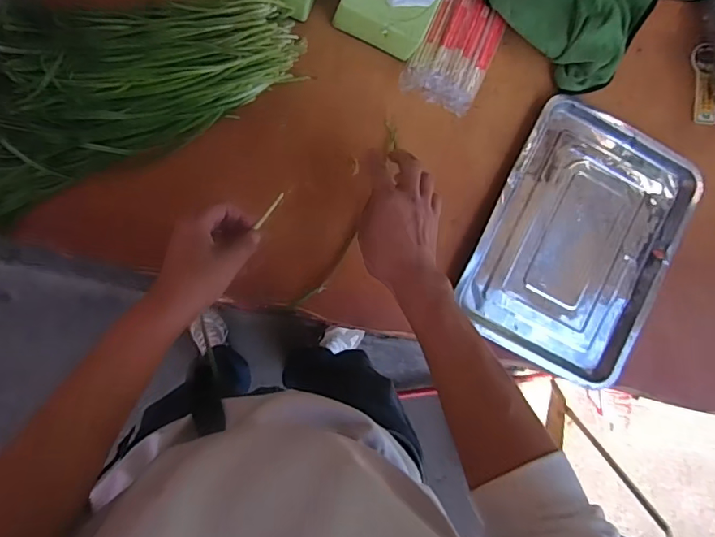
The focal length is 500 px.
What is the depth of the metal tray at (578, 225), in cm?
67.5
